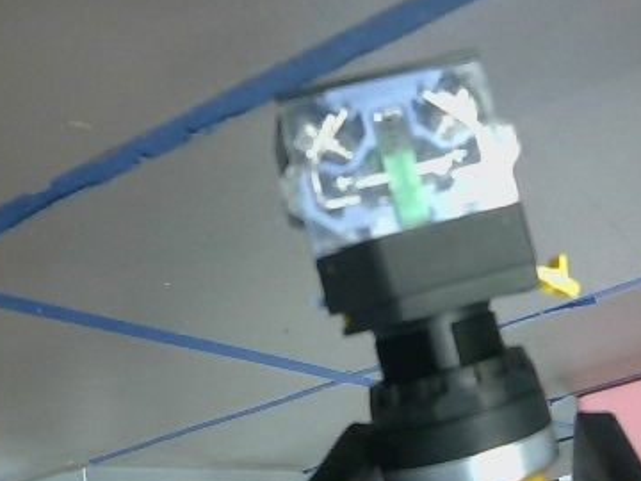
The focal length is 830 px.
- Please identify which of point (435, 391) and point (9, 198) is nearest the camera.
- Point (435, 391).
- Of point (340, 65) and point (260, 266), which is a longer way from the camera?
- Point (260, 266).
- how far apart point (583, 426) and point (435, 391)
A rough figure will do.
- Roughly 37 millimetres.
